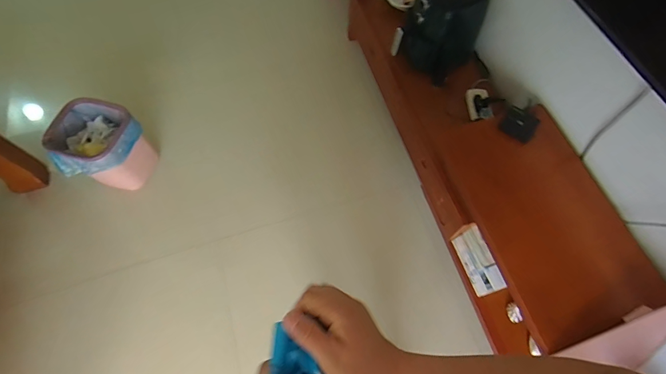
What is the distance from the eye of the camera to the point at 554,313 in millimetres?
933

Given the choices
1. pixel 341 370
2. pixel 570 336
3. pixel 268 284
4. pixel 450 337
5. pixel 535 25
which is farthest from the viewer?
pixel 268 284

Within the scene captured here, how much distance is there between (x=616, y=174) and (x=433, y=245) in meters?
0.65

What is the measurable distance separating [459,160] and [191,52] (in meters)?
1.72

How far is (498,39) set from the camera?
4.025 feet

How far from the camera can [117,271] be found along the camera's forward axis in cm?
153.0

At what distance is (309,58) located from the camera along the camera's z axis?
1977mm

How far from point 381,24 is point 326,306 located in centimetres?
133.8

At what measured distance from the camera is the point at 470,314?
128.4 centimetres

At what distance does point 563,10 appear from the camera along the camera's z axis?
2.800 feet

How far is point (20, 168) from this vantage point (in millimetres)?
1376

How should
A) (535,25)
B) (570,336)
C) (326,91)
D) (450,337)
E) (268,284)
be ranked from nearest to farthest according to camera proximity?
(570,336)
(535,25)
(450,337)
(268,284)
(326,91)

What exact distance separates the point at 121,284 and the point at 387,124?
1.30 metres

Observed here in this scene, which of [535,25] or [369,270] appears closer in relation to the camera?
[535,25]

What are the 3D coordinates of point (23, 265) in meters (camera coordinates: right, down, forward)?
(-1.164, 0.292, 1.436)

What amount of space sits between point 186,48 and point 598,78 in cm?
201.4

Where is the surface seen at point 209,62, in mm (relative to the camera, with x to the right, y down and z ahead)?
(-705, -721, 2054)

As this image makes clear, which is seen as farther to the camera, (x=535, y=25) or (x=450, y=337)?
(x=450, y=337)

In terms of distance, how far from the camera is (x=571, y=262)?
99.7cm

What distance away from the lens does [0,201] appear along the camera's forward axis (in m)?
1.45

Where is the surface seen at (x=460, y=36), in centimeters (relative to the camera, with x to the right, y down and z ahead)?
(50.2, -59.0, 132.3)

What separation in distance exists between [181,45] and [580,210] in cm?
212.6
